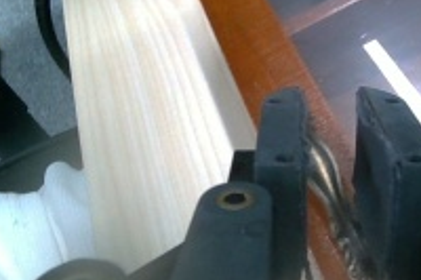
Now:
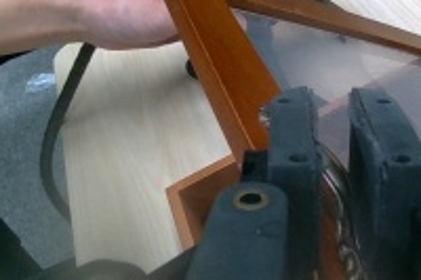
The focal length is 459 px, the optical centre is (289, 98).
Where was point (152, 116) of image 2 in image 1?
out of view
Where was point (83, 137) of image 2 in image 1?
out of view
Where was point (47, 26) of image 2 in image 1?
out of view
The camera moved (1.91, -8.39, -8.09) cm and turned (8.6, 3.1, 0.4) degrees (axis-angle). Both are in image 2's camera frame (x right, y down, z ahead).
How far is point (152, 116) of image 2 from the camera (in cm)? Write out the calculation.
In image 1: out of view, so can't triangulate
Depth by eye ≈ 40.4 cm
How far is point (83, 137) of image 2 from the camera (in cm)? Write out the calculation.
In image 1: out of view, so can't triangulate
Depth by eye ≈ 40.8 cm
